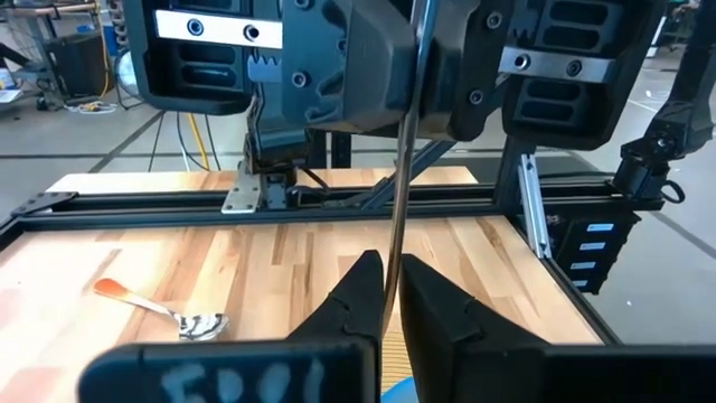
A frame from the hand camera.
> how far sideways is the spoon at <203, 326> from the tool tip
17.1 cm left.
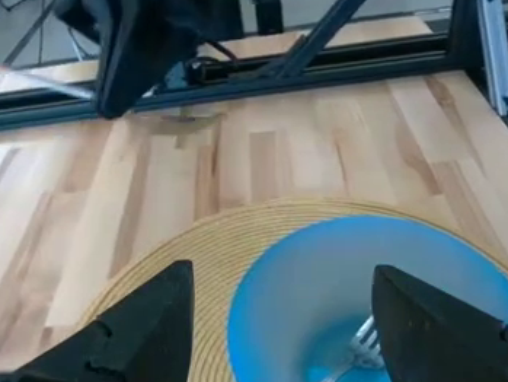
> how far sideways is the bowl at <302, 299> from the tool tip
2.9 cm right.
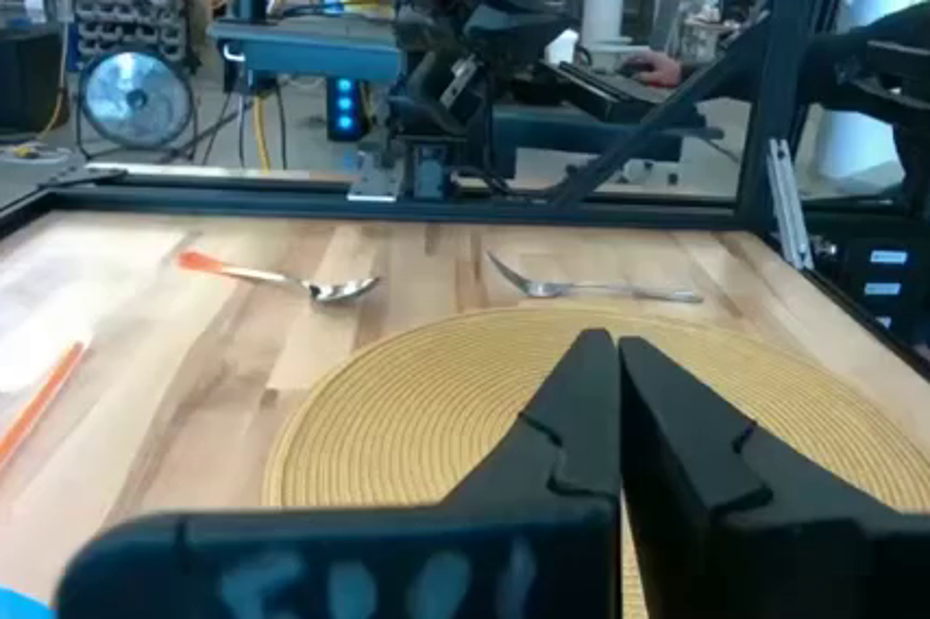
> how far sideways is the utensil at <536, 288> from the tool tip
2.6 cm left.
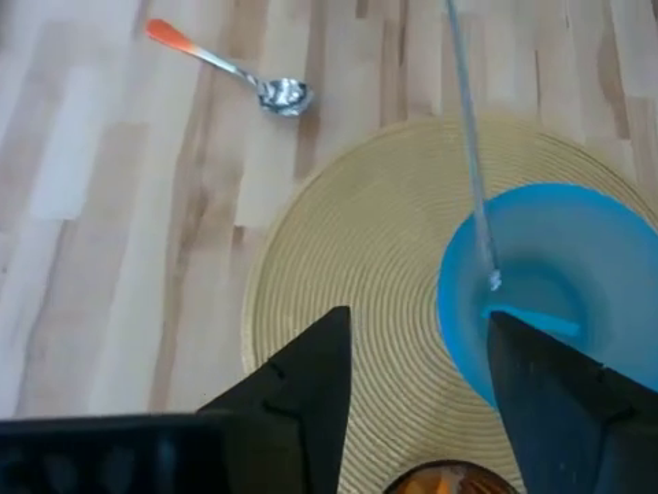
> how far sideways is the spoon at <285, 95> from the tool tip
10.0 cm left.
